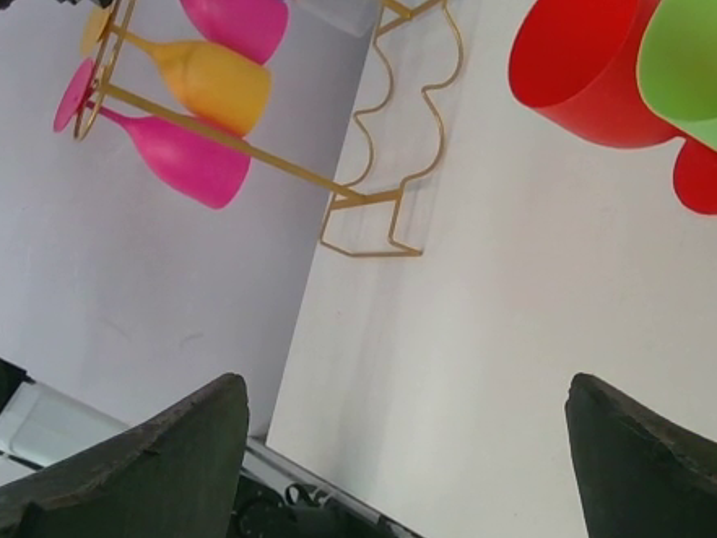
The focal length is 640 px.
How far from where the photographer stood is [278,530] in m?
0.581

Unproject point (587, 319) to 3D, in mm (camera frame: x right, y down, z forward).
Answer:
(172, 38, 463)

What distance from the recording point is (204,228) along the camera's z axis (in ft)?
2.958

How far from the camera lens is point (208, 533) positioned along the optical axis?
11.9 centimetres

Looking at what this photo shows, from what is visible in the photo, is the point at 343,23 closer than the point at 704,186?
No

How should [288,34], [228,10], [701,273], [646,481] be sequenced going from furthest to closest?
[288,34], [228,10], [701,273], [646,481]

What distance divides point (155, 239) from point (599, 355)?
62.2cm

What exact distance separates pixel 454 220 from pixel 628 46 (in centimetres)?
36.2

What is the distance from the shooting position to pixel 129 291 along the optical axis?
0.854 metres

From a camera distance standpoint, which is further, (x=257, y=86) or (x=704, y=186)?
(x=257, y=86)

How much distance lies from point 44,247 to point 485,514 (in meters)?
0.617

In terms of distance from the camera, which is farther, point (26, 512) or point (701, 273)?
point (701, 273)

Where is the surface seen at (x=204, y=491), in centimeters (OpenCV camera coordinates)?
(-2.8, 4.1, 11.7)

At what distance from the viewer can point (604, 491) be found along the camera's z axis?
0.115 m

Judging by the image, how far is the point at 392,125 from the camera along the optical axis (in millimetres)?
815

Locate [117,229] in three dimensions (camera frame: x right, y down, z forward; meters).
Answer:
(-0.308, -0.049, 0.849)

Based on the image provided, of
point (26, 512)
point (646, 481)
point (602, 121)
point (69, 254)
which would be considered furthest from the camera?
point (69, 254)

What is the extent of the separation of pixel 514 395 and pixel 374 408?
20.6cm

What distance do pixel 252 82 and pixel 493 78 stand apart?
9.81 inches

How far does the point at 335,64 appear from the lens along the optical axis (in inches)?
39.35

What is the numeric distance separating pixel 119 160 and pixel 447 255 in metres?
0.466

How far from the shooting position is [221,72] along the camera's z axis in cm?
66.7

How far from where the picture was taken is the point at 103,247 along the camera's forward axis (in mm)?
840
